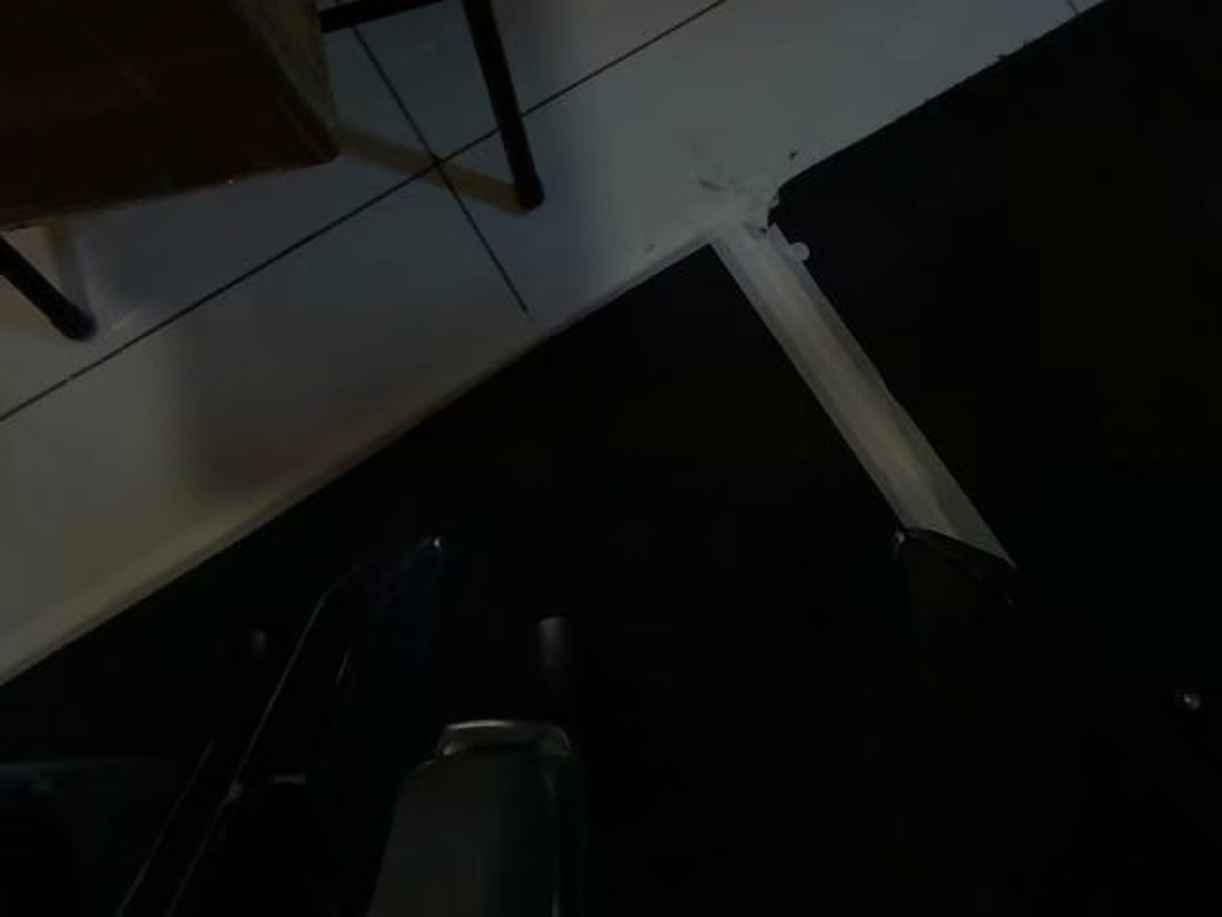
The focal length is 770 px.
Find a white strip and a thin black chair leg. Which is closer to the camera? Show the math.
White strip: at (927, 497), depth: about 68.8 cm
Thin black chair leg: at (503, 100), depth: about 61.1 cm
Depths: 61.1 < 68.8
Closer to the camera: thin black chair leg
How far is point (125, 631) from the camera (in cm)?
68.8
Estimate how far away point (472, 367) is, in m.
0.705
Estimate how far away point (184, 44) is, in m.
0.193
